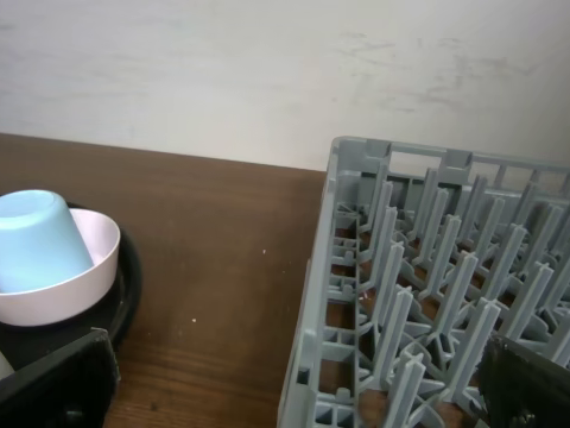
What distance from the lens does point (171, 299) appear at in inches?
13.87

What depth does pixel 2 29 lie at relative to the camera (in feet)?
1.935

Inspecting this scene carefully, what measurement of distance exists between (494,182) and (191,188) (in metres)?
0.391

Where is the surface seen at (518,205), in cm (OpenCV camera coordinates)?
(25.9, -1.0, 41.7)

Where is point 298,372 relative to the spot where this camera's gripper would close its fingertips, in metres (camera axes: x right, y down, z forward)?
(0.003, 0.036, 0.075)

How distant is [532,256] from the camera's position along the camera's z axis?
1.261 feet

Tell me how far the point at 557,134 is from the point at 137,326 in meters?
0.592

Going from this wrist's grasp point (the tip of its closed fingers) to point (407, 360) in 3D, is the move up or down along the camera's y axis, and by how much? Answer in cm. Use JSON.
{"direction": "down", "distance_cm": 3.9}

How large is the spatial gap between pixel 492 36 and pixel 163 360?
536 mm

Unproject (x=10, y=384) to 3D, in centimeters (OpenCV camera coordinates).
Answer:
(-4.7, 2.9, 6.6)

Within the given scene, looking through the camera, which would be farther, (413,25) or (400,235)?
(413,25)

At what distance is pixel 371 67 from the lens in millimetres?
534

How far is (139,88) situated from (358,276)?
45.3 centimetres

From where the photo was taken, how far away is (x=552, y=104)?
51.5cm

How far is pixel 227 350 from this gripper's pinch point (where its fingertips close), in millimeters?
229

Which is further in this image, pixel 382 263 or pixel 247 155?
pixel 247 155

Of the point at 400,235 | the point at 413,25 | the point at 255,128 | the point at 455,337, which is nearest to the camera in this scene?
the point at 455,337

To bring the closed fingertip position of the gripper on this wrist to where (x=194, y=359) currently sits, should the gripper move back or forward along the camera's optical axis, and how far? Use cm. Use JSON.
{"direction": "forward", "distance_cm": 20.2}

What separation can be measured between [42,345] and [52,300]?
0.119 feet

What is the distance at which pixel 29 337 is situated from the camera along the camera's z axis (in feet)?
0.983

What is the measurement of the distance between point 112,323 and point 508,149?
560 millimetres

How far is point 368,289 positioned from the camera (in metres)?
0.354

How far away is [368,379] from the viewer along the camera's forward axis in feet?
0.865

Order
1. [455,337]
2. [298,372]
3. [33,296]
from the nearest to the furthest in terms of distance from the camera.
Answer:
[298,372] → [33,296] → [455,337]

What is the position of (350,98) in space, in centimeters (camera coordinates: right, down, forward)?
(9.6, -16.9, 55.8)

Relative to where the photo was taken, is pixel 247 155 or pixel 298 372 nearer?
pixel 298 372

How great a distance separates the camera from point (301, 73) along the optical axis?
55.3 centimetres
